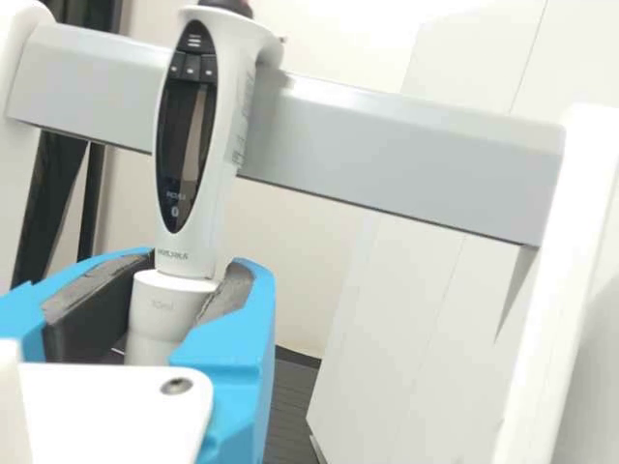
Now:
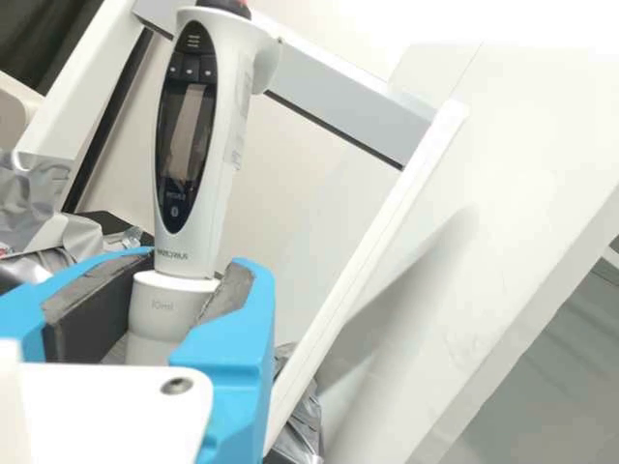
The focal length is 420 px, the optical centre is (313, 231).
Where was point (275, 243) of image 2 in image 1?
[310, 292]
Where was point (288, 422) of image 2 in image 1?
out of view
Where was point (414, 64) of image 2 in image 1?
[438, 51]
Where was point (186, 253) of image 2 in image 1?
moved
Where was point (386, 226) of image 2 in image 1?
[546, 376]
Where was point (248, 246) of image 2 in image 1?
[281, 304]
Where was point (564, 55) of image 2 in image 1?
out of view
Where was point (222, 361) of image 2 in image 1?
on the gripper
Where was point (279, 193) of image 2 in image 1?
[298, 237]
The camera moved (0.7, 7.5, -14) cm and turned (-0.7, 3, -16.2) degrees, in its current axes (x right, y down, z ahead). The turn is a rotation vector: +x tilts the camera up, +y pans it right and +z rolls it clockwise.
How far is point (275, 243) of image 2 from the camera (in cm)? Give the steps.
In image 1: (310, 292)
Lens distortion: small
With the camera's turn undone = (310, 292) rotated by (0.7, -3, 16.2) degrees = (272, 281)
Shift in y = 281 − 243 = 38 px
Pixels from centre = 281 − 231 = 50 px
Depth = (focal length × move down − pixels from centre × move ahead) / shift = (420 × 7.5 − 50 × (-14)) / 38 = (3150 − (-700)) / 38 = 3850 / 38 = 101.3 cm
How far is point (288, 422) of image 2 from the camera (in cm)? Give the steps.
In image 1: out of view, so can't triangulate
Depth ≈ 34.1 cm
